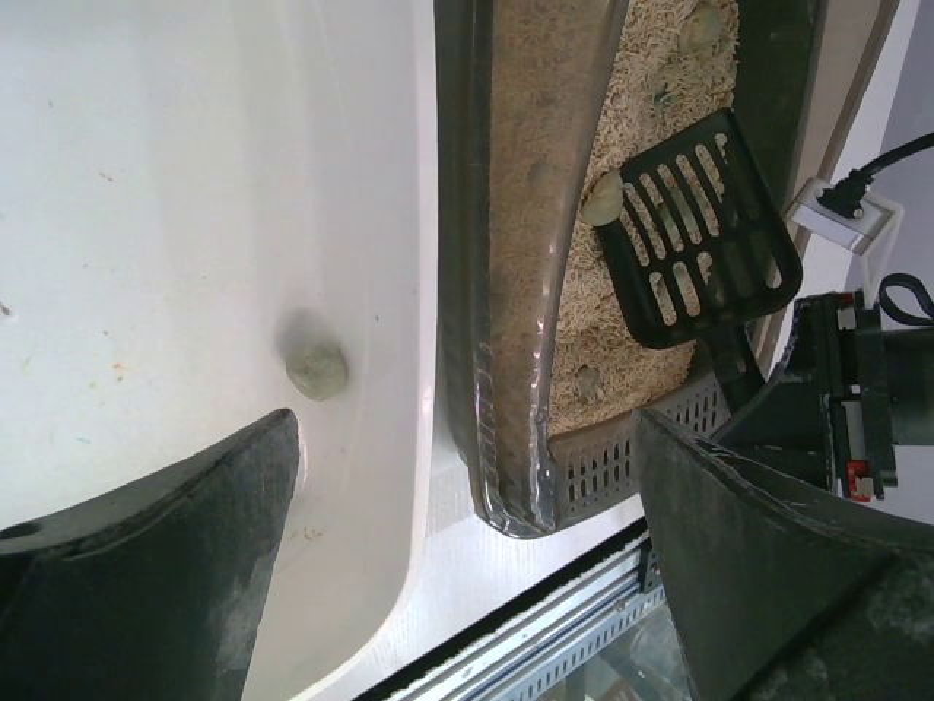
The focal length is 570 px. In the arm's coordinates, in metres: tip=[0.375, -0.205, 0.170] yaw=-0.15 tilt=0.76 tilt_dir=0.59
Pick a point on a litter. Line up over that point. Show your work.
Litter: at (587, 384)
Going straight down, the gripper lands at: (278, 289)
Error right in the image: about 0.190 m
Error up in the image: about -0.096 m
Image right, in the arm's axes = (cos(yaw), sin(yaw)) = (cos(-0.15), sin(-0.15)) = (0.989, -0.149)
Image up, in the arm's axes = (-sin(yaw), cos(yaw)) = (0.149, 0.989)
Move = error right * image right + error up * image up = 0.190 * (0.989, -0.149) + (-0.096) * (0.149, 0.989) = (0.174, -0.123) m
New position = tip + move = (0.375, -0.205) + (0.174, -0.123) = (0.549, -0.328) m
Distance to move = sqrt(0.174^2 + (-0.123)^2) = 0.213 m
Lined up before the move (within 0.02 m)? 0.213 >= 0.02, so no
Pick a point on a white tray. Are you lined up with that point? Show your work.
White tray: at (148, 219)
Going straight down, the gripper lands at: (278, 289)
Error right in the image: about -0.048 m
Error up in the image: about 0.037 m
Image right, in the arm's axes = (cos(yaw), sin(yaw)) = (cos(-0.15), sin(-0.15)) = (0.989, -0.149)
Image up, in the arm's axes = (-sin(yaw), cos(yaw)) = (0.149, 0.989)
Move = error right * image right + error up * image up = -0.048 * (0.989, -0.149) + 0.037 * (0.149, 0.989) = (-0.042, 0.044) m
New position = tip + move = (0.375, -0.205) + (-0.042, 0.044) = (0.333, -0.161) m
Distance to move = sqrt((-0.042)^2 + 0.044^2) = 0.061 m
Lined up (within 0.02 m)? 0.061 >= 0.02, so no
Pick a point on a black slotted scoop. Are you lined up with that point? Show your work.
Black slotted scoop: at (701, 235)
Going straight down, the gripper lands at: (278, 289)
Error right in the image: about 0.224 m
Error up in the image: about 0.009 m
Image right, in the arm's axes = (cos(yaw), sin(yaw)) = (cos(-0.15), sin(-0.15)) = (0.989, -0.149)
Image up, in the arm's axes = (-sin(yaw), cos(yaw)) = (0.149, 0.989)
Move = error right * image right + error up * image up = 0.224 * (0.989, -0.149) + 0.009 * (0.149, 0.989) = (0.223, -0.024) m
New position = tip + move = (0.375, -0.205) + (0.223, -0.024) = (0.598, -0.229) m
Distance to move = sqrt(0.223^2 + (-0.024)^2) = 0.224 m
Lined up (within 0.02 m)? 0.224 >= 0.02, so no
